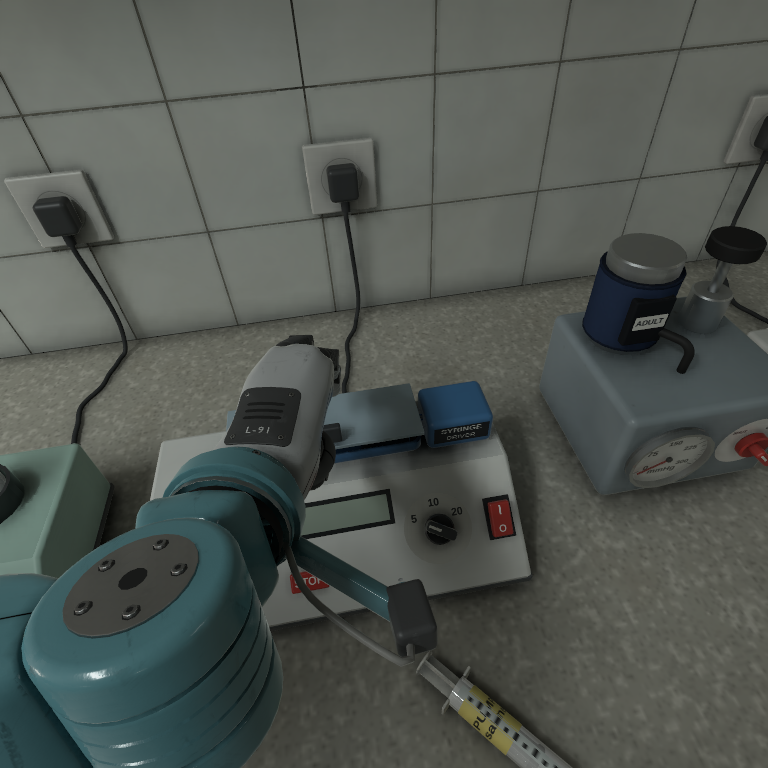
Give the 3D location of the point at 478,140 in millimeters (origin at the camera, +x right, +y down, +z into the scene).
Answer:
(117, -300, 609)

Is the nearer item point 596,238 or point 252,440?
point 252,440

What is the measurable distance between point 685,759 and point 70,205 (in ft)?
2.520

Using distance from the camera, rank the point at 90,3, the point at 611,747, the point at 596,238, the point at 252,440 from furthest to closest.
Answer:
1. the point at 596,238
2. the point at 90,3
3. the point at 611,747
4. the point at 252,440

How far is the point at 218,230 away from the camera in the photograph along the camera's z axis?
0.634m

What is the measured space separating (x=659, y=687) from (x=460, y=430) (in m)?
0.247

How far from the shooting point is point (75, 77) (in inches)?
19.63

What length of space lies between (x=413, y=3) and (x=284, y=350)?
43.0cm

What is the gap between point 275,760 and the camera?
1.176 feet

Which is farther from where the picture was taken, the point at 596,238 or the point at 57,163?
the point at 596,238

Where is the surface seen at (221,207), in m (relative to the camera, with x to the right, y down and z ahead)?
(-0.202, -0.219, 0.612)

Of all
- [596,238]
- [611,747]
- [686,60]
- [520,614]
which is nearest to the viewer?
[611,747]

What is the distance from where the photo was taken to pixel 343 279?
712mm

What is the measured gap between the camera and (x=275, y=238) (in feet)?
2.139

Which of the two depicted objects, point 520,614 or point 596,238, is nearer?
point 520,614

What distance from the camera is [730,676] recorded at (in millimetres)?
382

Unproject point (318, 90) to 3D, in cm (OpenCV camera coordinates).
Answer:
(-7.2, -32.3, 54.3)

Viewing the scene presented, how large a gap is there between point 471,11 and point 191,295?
480 millimetres

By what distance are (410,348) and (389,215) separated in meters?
0.179

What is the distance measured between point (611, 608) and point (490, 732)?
150 mm

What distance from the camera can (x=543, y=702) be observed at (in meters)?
0.376

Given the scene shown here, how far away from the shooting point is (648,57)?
1.890 feet

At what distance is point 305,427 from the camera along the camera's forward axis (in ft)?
0.863
